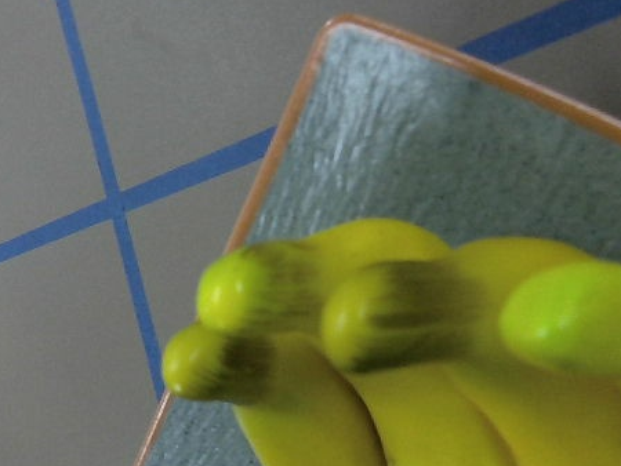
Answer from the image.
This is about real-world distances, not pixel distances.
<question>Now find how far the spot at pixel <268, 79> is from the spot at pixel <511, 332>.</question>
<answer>About 17.8 cm.</answer>
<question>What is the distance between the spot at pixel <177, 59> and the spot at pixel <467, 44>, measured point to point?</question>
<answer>About 12.7 cm.</answer>
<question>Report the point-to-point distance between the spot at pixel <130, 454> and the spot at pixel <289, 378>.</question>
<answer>About 22.4 cm.</answer>
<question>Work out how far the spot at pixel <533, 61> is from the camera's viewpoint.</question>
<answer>About 19.4 cm.</answer>
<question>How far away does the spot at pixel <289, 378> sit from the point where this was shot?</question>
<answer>About 13.8 cm.</answer>
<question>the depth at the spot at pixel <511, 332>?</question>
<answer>About 9.0 cm.</answer>
